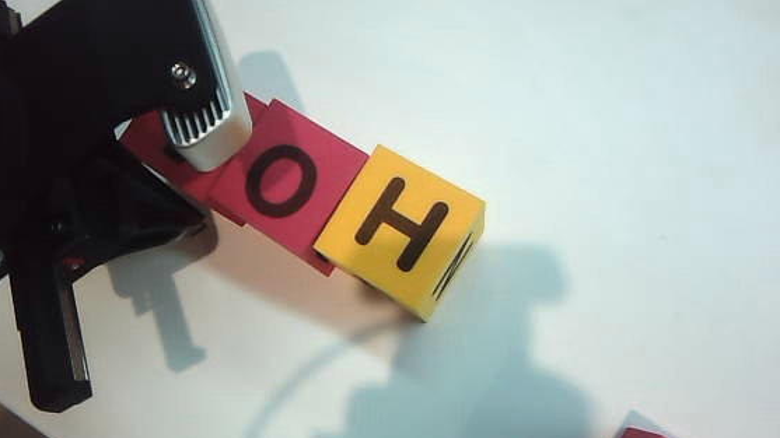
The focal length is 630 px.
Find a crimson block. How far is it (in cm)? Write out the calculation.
Position in the image: (290, 177)
Edge pixels: (268, 235), (330, 133)
Size in the image = √((330 − 268)² + (235 − 133)²) = 119 px
Real size ≈ 4.9 cm
Distance = focal length × real size / size in the image = 630 × 4.9 / 119 = 25.9 cm
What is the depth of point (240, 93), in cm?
19.2
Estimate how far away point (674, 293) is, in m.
0.27
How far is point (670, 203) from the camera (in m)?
0.28
